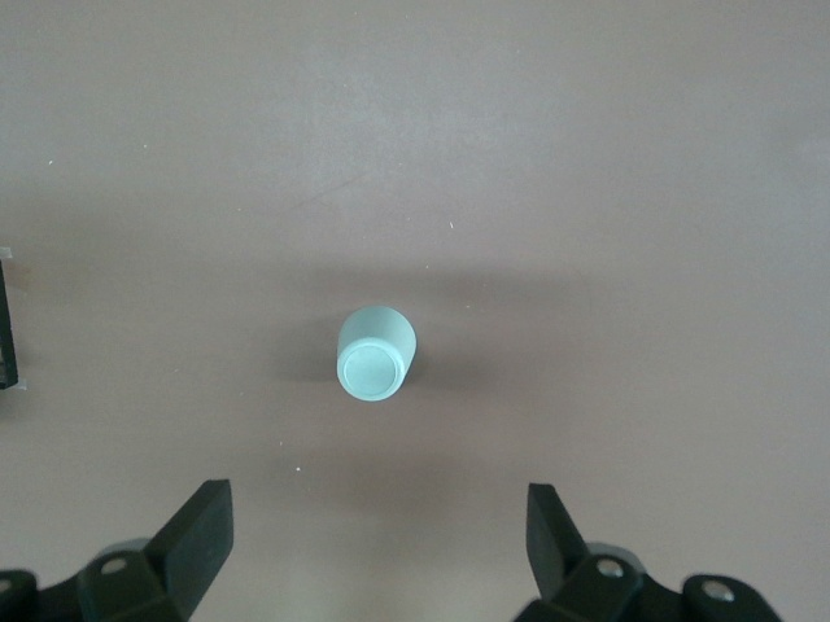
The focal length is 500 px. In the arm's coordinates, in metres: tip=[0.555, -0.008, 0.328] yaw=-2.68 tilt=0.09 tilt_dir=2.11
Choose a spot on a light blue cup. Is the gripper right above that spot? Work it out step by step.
Light blue cup: pixel (376, 346)
Going straight down, the gripper lands at: (401, 305)
Error right in the picture: about -0.019 m
Error up in the picture: about -0.018 m
Picture right, in the arm's axes = (cos(yaw), sin(yaw)) = (cos(-2.68), sin(-2.68)) = (-0.895, -0.445)
Picture up, in the arm's axes = (-sin(yaw), cos(yaw)) = (0.445, -0.895)
Move = error right * picture right + error up * picture up = -0.019 * (-0.895, -0.445) + (-0.018) * (0.445, -0.895) = (0.009, 0.025) m
New position = tip + move = (0.555, -0.008) + (0.009, 0.025) = (0.564, 0.017) m
Distance to move = sqrt(0.009^2 + 0.025^2) = 0.027 m
Lined up (within 0.02 m)? 0.027 >= 0.02, so no
